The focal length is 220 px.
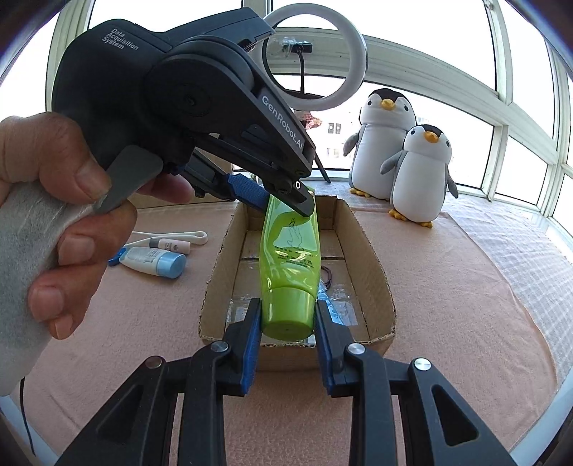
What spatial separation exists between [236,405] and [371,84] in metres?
0.737

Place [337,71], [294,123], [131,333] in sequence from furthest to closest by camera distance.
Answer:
[337,71] → [131,333] → [294,123]

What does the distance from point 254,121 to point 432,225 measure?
18.83 inches

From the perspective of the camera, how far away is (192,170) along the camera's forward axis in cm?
13.8

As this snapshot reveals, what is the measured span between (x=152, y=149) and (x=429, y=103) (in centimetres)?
76.8

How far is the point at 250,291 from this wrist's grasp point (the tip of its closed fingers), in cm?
15.4

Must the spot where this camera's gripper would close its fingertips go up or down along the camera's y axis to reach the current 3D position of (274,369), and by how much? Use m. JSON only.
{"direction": "down", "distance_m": 0.077}

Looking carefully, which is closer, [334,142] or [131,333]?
[131,333]

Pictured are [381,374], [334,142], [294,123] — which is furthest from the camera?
[334,142]

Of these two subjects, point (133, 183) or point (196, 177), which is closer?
point (133, 183)

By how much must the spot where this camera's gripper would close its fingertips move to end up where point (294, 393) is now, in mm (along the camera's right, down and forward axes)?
(5, 97, 44)

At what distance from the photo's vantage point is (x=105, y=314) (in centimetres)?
22.9

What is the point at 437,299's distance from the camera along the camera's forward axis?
0.839 feet

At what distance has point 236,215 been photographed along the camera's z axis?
31.2 centimetres

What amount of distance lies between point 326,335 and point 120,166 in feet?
0.362

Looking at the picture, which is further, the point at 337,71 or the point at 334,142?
the point at 334,142

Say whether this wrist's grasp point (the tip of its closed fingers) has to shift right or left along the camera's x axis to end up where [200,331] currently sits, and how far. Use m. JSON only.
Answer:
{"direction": "left", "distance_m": 0.071}

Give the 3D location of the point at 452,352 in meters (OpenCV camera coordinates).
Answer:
(0.196, 0.123, 0.187)

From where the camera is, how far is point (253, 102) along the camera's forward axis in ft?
0.208

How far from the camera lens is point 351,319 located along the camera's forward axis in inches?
9.29

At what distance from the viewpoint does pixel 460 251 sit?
0.340m

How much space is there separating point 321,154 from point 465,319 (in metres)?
0.550

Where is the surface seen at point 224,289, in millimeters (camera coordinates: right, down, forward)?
(-72, 47, 241)

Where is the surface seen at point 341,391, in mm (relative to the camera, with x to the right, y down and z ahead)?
(19, 51, 66)

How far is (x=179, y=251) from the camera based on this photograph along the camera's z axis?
1.074 ft

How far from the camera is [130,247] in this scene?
1.068ft

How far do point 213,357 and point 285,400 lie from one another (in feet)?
0.451
